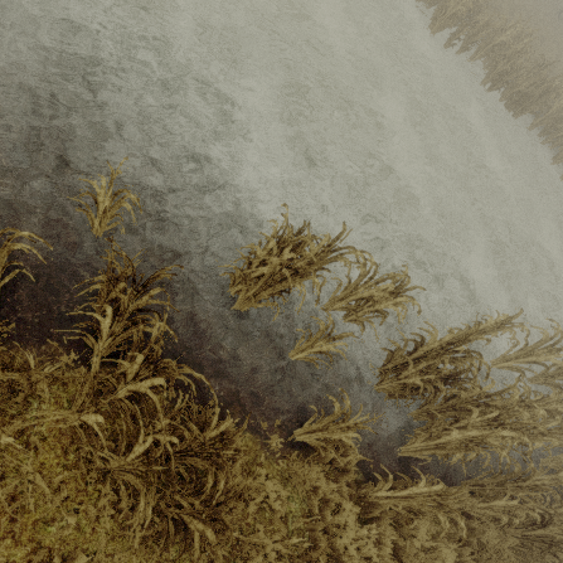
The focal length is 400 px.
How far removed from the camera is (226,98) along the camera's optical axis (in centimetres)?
838

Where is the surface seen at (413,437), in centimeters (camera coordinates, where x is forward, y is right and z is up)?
(650, 202, -245)

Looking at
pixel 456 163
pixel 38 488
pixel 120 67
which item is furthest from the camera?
pixel 456 163

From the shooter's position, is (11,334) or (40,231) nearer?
(11,334)

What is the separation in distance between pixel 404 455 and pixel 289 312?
2.98 metres

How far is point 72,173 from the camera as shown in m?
5.63

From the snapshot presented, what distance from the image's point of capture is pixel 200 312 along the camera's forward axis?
587 centimetres

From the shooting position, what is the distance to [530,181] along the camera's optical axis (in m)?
15.8

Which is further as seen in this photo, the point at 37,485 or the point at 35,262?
the point at 35,262

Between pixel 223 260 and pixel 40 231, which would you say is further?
pixel 223 260

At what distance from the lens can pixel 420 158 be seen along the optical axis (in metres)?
12.0

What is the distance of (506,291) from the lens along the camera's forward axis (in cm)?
1146

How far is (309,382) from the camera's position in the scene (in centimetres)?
647

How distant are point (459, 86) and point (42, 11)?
14376mm

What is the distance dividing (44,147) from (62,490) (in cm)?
457

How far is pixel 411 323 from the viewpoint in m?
8.62

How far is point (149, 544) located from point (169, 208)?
15.1ft

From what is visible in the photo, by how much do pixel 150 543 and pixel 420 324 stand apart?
6.64 m

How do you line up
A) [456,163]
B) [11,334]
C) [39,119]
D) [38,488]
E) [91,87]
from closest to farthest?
[38,488]
[11,334]
[39,119]
[91,87]
[456,163]

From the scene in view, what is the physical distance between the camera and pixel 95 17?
23.7ft

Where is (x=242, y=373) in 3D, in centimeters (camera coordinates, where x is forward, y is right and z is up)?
(584, -60, -135)

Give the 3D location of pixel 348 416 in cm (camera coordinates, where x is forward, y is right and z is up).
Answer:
(509, 80, -168)
